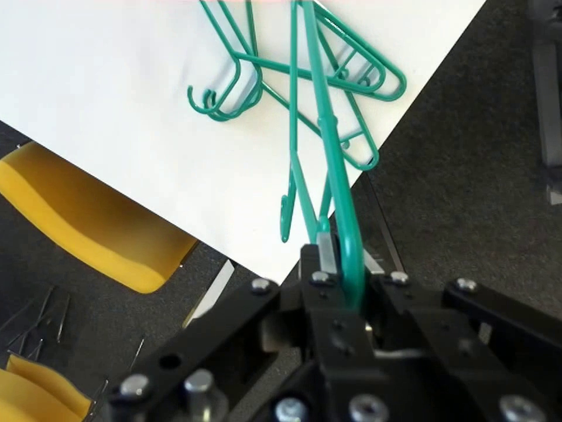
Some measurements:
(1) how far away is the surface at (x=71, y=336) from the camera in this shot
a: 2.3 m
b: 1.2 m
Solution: a
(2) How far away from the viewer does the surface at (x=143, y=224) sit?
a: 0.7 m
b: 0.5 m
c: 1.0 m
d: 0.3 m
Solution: c
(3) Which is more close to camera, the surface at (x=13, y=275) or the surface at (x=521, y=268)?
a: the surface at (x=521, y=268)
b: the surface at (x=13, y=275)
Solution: a
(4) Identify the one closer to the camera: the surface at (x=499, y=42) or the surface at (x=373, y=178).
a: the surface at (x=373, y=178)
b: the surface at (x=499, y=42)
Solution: b
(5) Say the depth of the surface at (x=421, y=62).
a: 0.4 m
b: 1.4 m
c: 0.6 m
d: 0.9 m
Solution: c
